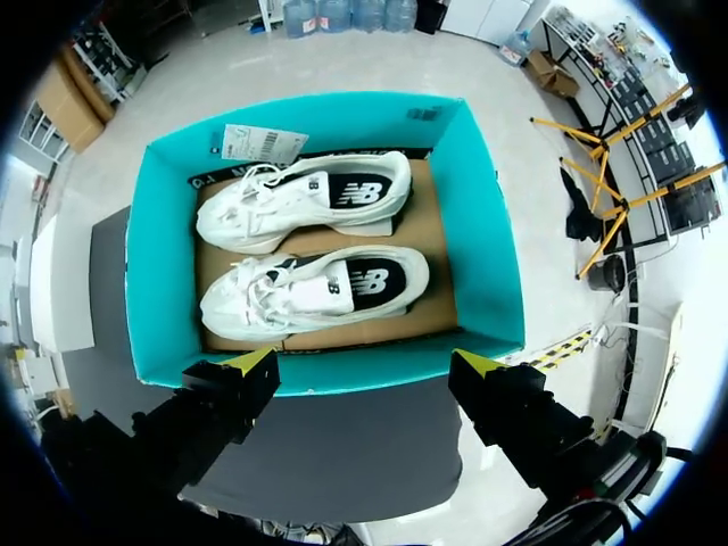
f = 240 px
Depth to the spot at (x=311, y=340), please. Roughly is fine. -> 32 centimeters, roughly.
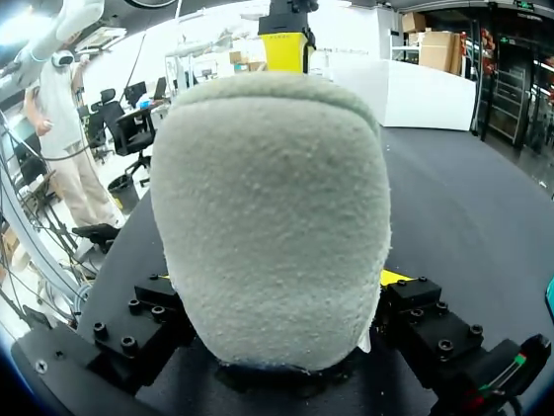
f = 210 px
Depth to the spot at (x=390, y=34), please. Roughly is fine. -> 293 centimeters, roughly.
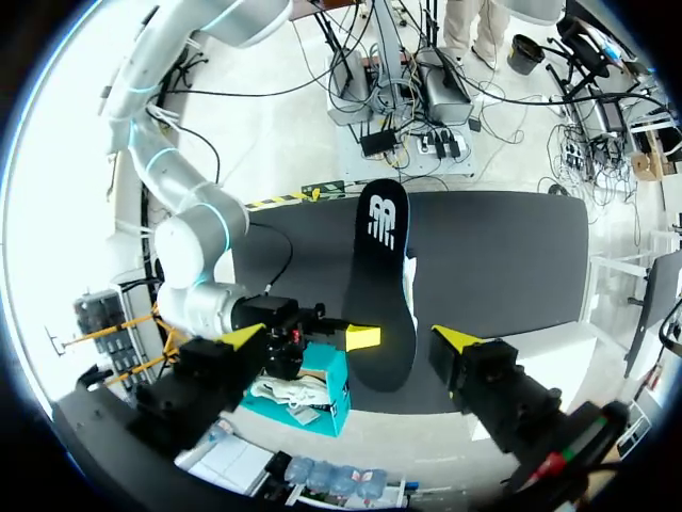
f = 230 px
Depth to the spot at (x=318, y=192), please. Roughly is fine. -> 140 centimeters, roughly.
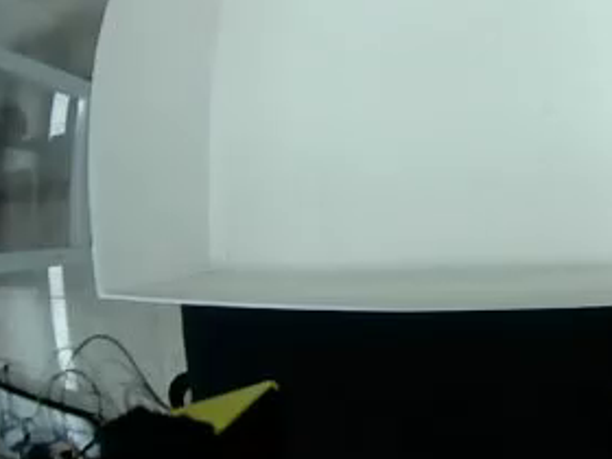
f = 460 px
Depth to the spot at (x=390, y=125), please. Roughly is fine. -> 35 centimeters, roughly.
